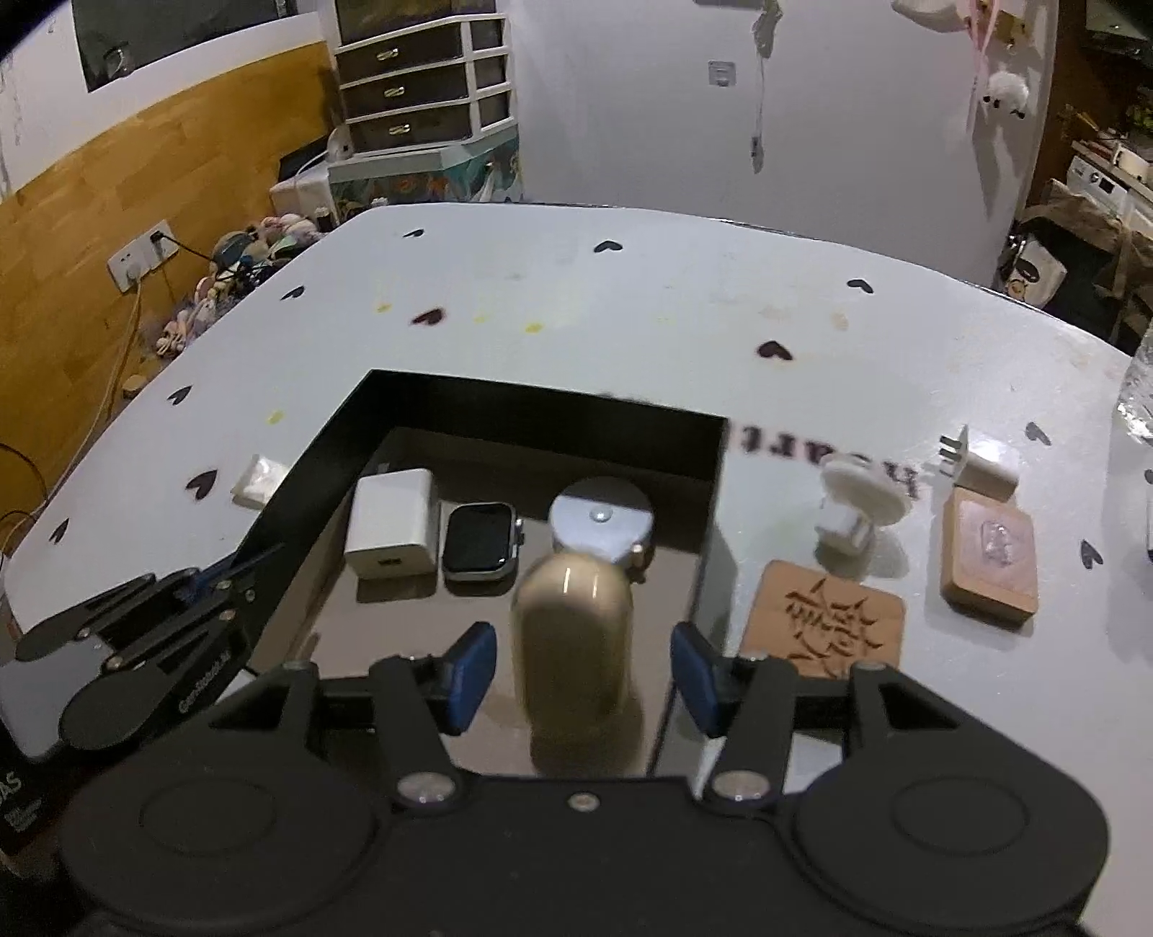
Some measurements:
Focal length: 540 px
If I'm facing the camera, should I look to my right or left of the wooden block at pixel (814, 619) to find the smartwatch?
A) left
B) right
B
Counting pixel columns from the left edge, does the wooden block at pixel (814, 619) sit in a lower-numbered column than the smartwatch?
A) yes
B) no
B
